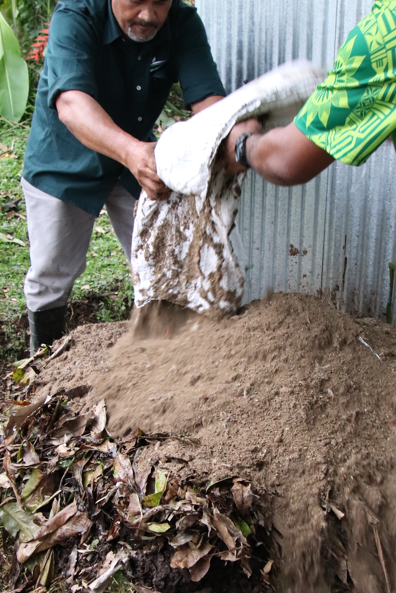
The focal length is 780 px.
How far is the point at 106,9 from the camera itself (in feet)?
12.3

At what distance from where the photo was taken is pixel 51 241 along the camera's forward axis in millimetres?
4025

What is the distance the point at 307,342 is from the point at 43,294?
1.86m

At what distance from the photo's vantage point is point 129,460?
255cm

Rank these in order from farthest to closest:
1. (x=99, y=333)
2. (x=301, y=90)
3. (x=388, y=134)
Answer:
(x=99, y=333)
(x=301, y=90)
(x=388, y=134)

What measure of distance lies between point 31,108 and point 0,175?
5.64 feet

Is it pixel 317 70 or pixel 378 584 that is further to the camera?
pixel 317 70

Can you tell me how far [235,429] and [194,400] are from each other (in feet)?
0.64

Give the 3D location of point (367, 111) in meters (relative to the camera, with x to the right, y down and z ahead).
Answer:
(0.40, -0.43, 1.84)

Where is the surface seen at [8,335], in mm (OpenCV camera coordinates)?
(-1199, 249, 4917)

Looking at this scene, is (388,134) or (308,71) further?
(308,71)

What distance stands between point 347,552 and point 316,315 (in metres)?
0.90

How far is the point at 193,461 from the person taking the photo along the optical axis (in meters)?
2.49

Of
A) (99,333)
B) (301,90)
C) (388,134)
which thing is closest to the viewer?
(388,134)

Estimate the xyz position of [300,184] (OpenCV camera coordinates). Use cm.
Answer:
(34, -37, 258)

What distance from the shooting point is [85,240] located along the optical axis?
4194mm

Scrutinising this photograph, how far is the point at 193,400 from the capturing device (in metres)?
2.68

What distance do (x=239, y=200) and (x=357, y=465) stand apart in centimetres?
170

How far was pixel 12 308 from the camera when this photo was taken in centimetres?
510

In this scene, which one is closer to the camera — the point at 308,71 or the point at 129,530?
the point at 129,530

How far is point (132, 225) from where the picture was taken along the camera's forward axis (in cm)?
433

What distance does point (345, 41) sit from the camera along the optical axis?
2128 mm

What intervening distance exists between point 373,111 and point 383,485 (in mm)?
1232
